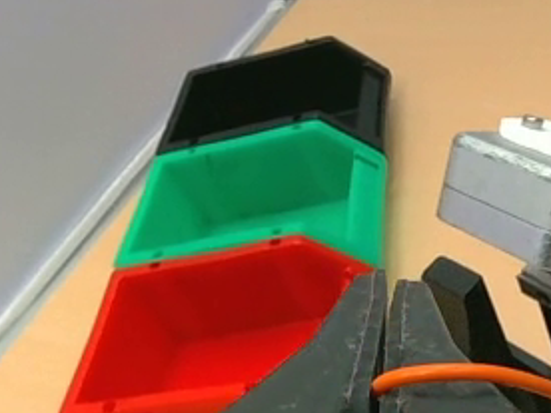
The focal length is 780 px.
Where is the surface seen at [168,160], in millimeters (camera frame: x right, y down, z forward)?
(-82, -36, 643)

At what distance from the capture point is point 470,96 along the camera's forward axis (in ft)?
2.237

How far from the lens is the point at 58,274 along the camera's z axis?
743 mm

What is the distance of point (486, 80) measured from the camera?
27.17 inches

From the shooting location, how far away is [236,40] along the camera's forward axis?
3.036 feet

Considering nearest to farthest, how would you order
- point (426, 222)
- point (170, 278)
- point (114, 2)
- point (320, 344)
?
1. point (320, 344)
2. point (170, 278)
3. point (426, 222)
4. point (114, 2)

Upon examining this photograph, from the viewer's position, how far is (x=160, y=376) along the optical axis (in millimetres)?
572

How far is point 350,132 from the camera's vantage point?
61.3 centimetres

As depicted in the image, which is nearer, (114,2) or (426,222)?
(426,222)

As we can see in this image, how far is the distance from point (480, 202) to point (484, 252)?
37.9cm

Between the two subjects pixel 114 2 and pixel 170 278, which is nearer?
pixel 170 278

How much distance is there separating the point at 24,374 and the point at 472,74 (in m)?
0.452

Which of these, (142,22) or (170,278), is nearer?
(170,278)

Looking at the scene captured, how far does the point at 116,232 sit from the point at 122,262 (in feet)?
0.577

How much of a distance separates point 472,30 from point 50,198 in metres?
0.427

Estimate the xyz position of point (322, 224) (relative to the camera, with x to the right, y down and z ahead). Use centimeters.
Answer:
(3.9, 1.4, 63.1)

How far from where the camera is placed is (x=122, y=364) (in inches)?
21.14

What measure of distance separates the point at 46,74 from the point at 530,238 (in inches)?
24.85

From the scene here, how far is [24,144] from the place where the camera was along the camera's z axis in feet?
2.376

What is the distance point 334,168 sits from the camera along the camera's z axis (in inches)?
24.54

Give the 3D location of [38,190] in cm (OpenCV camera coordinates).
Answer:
(-20.5, -1.4, 74.1)

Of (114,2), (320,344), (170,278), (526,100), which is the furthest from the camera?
(114,2)

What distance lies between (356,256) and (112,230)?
0.292 m
